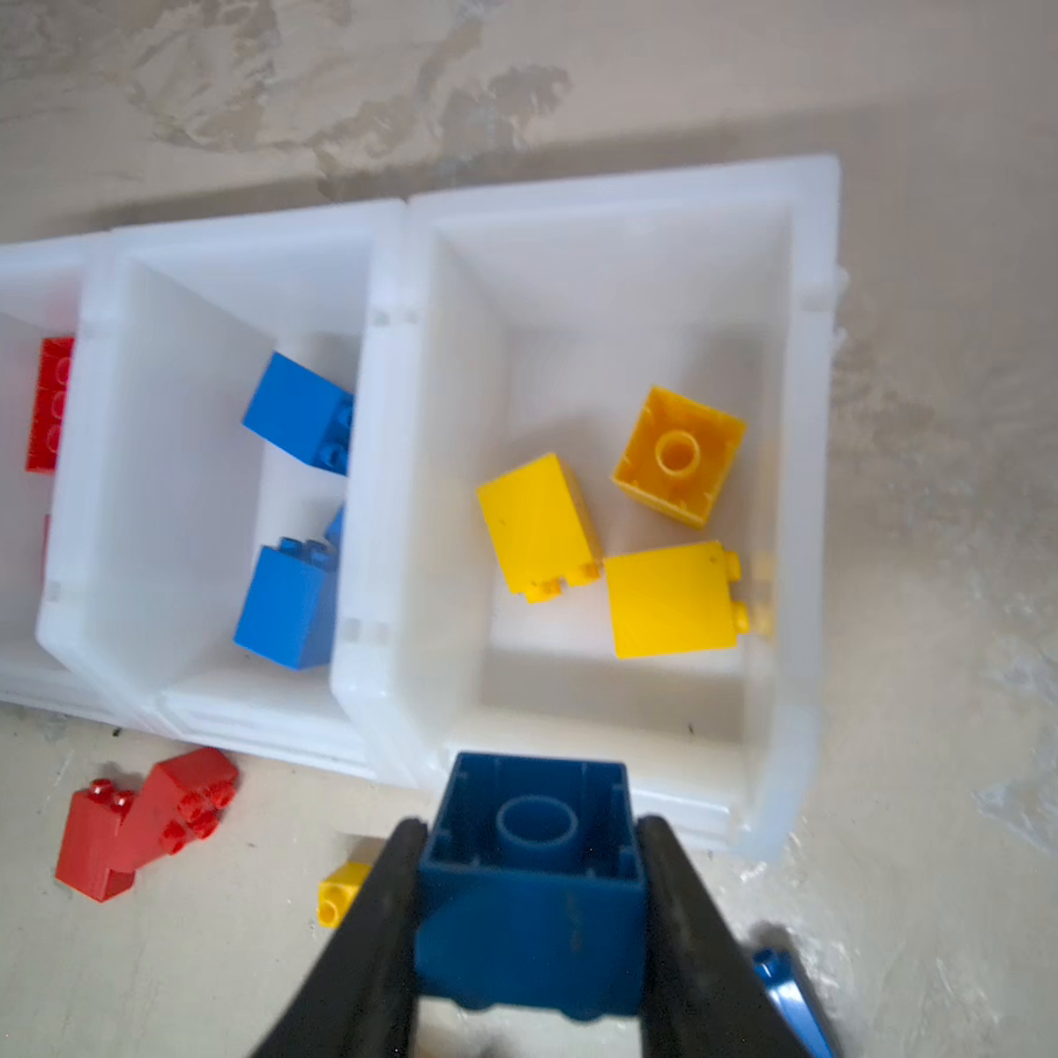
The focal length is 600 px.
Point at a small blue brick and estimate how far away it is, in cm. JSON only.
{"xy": [302, 409], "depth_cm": 24.1}
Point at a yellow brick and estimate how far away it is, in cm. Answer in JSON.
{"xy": [673, 607], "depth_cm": 19.3}
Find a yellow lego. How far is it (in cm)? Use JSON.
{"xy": [678, 457], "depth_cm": 19.4}
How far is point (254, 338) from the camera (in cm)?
26.8
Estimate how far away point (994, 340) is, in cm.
20.4
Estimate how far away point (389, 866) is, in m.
0.082
